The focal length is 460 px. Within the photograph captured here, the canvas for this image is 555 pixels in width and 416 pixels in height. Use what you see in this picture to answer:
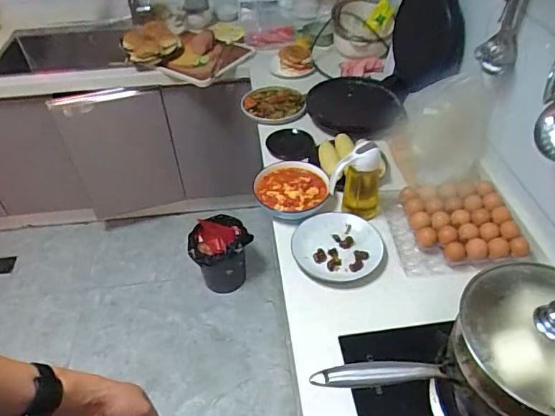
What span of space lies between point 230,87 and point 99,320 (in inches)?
47.37

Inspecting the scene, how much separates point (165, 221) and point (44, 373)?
2044 mm

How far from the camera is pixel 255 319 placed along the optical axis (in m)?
2.005

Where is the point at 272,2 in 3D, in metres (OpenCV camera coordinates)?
(-0.021, -0.928, 2.055)

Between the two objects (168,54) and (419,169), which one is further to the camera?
(168,54)

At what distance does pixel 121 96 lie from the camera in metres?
2.005

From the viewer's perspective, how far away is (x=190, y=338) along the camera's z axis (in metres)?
1.976

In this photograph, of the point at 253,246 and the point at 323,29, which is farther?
the point at 253,246

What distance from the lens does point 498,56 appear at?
3.532 ft

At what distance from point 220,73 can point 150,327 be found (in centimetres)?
116.6

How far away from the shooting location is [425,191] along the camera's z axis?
112.4 cm

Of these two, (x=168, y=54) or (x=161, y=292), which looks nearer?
(x=168, y=54)

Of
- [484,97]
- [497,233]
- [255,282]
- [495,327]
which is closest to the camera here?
[495,327]

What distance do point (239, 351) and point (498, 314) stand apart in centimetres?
142.8

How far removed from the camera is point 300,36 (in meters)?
1.974

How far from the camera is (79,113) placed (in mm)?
2114

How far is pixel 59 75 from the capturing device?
1.957 metres

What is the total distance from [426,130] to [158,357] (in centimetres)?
143.8

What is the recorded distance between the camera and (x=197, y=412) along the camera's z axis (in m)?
1.726

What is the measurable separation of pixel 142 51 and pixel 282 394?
1.471 m

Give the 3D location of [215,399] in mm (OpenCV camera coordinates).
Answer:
(-242, 744, 1772)

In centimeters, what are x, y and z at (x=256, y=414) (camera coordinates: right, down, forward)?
(-8.1, 78.9, 173.5)

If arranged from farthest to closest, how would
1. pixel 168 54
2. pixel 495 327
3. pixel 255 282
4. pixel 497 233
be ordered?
pixel 255 282
pixel 168 54
pixel 497 233
pixel 495 327
